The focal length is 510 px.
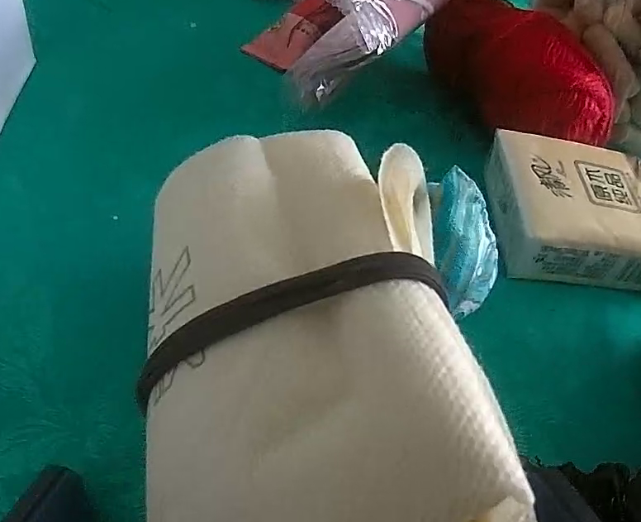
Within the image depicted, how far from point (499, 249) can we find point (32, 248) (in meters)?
0.16

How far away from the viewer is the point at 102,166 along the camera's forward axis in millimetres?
188

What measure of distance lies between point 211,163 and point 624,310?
0.473ft

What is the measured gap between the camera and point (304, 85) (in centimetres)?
20.4

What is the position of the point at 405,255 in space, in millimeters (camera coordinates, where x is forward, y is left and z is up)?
(92, -16, 1)

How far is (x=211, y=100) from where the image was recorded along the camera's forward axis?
8.87 inches

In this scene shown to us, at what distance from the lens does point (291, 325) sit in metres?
0.09

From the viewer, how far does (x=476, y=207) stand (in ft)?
0.44

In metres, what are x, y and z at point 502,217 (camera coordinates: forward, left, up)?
(0.173, -0.065, 0.017)

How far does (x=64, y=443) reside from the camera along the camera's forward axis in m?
0.11

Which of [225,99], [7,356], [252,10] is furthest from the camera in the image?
[252,10]

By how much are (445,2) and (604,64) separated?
0.264ft

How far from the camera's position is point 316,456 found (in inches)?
2.79

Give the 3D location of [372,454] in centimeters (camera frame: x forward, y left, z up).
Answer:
(6.9, -0.8, -2.7)

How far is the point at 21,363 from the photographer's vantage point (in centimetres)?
12.5

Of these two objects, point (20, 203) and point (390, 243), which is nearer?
point (390, 243)

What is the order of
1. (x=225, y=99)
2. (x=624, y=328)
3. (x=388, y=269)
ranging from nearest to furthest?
(x=388, y=269)
(x=624, y=328)
(x=225, y=99)

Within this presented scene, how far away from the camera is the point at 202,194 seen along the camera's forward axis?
11.7 cm

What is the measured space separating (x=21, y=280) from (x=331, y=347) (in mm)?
118

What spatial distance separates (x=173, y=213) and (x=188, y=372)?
47 millimetres

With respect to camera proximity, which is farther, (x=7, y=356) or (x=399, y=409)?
(x=7, y=356)

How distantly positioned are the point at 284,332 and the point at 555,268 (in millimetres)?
112

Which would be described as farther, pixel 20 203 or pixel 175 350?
pixel 20 203
